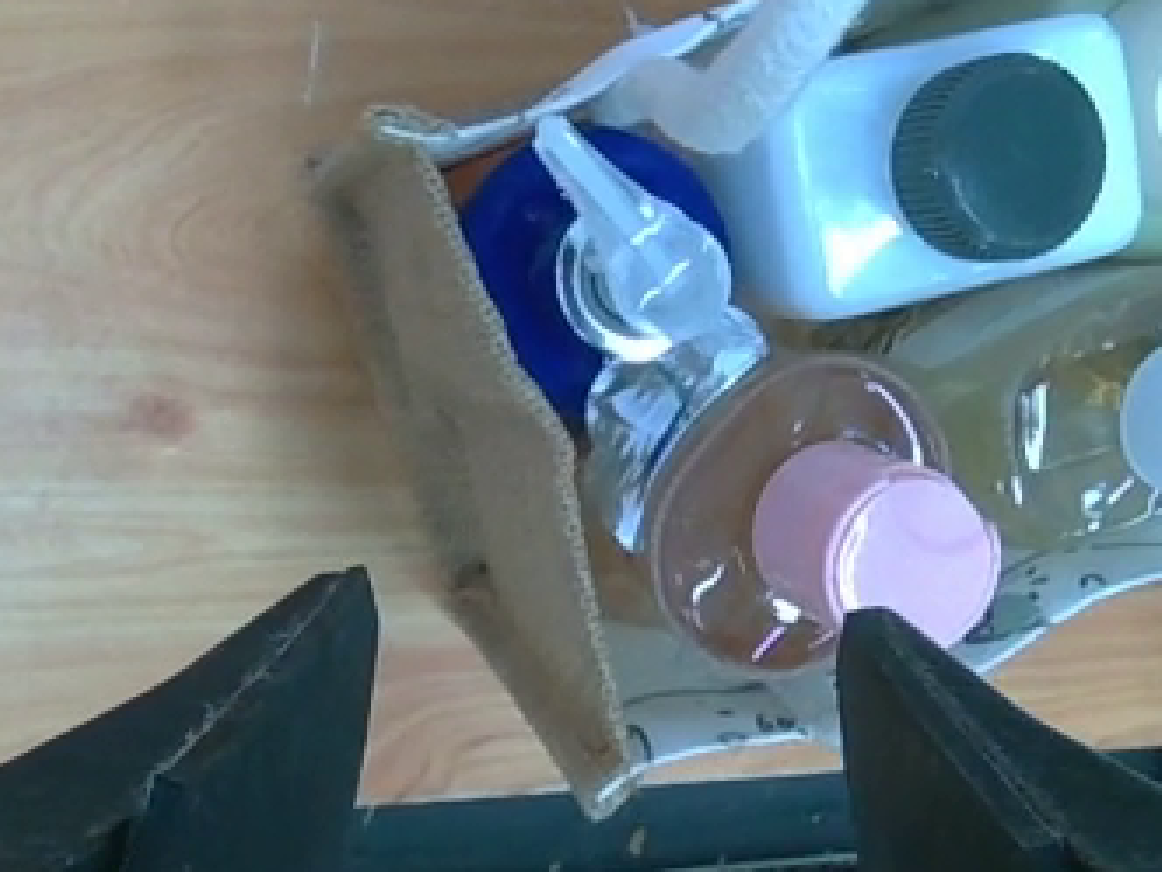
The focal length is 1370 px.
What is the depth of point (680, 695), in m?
0.276
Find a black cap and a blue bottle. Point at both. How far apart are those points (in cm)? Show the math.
Black cap: at (1002, 145), depth ≈ 23.0 cm
Blue bottle: at (582, 267), depth ≈ 23.2 cm
Offset across the image ≈ 7.4 cm
Depth offset = 23.2 - 23.0 = 0.2 cm
Distance = sqrt(offset across the image^2 + depth offset^2) = sqrt(7.4^2 + 0.2^2) = 7.4 cm
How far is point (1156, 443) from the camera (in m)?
0.257
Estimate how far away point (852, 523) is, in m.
0.207
